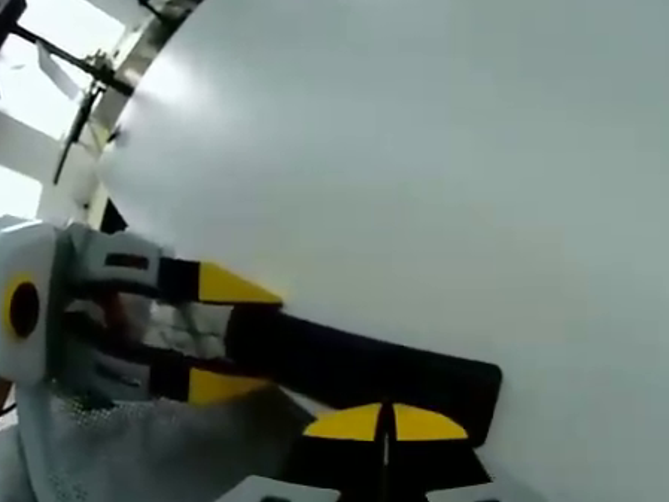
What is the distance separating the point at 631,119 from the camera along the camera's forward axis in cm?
9.4

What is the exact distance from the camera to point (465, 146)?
141 mm

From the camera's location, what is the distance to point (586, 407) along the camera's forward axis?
85 mm

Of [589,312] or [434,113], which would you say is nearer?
[589,312]

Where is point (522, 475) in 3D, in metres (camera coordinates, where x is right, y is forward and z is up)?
(0.075, 0.091, -0.098)

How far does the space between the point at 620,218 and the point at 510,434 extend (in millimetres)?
106

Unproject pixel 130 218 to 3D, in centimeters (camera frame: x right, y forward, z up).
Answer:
(-26.4, 34.2, 4.1)

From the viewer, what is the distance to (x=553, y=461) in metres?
0.086

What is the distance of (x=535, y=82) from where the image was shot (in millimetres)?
127

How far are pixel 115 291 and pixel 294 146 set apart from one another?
14.3 centimetres

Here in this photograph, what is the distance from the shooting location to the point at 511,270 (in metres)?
0.117

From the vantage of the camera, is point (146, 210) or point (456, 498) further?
point (146, 210)

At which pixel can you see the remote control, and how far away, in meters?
(365,377), 0.123 meters

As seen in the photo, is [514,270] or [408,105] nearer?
[514,270]

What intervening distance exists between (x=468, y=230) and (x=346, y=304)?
0.225ft

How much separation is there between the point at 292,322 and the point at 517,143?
0.142 m

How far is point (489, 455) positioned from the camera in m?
0.102

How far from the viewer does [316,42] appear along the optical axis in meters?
0.230
